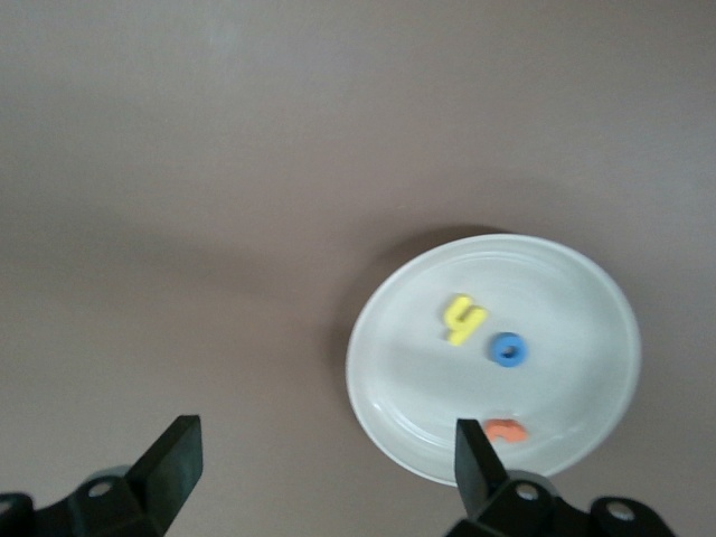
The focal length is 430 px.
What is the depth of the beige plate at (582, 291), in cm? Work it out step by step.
Physical size ≈ 20.1 cm
Opposite edges: (346, 371), (640, 344)
Apparent size = √((640 - 346)² + (371 - 344)²) = 295 px
Depth = focal length × physical size / apparent size = 430 × 20.1 / 295 = 29.3 cm
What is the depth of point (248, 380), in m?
0.34
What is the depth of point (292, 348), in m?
0.33
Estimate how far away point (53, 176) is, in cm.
30.2
